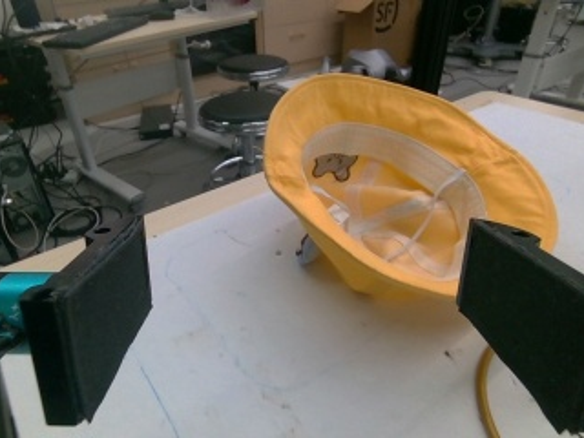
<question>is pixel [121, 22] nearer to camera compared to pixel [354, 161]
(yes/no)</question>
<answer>no</answer>
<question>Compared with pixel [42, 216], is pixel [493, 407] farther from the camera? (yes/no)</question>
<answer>no</answer>
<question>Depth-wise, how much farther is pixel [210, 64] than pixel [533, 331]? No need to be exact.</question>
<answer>2.5 m</answer>
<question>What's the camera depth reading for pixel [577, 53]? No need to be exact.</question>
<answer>2.1 m</answer>
